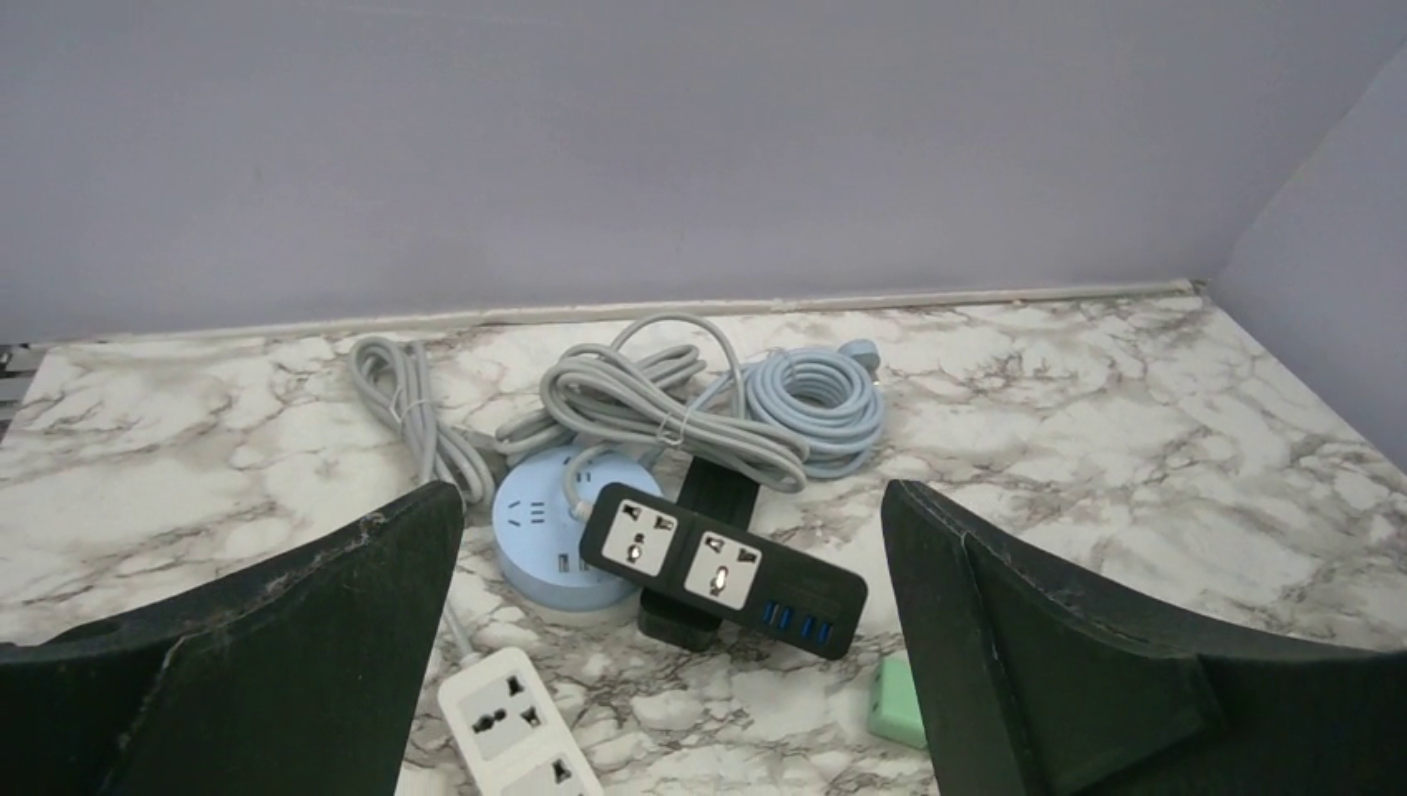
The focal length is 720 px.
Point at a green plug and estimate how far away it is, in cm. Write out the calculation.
Pixel: (896, 722)
Endpoints: (882, 662), (898, 741)
Span in the image = sqrt((898 - 882)**2 + (741 - 662)**2) = 81 px
Physical span ~ 4.3 cm
Distance = focal length * physical span / span in the image = 720 * 4.3 / 81 = 38.2 cm
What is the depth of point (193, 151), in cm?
45.9
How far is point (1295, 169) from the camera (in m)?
0.76
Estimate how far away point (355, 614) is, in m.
0.10
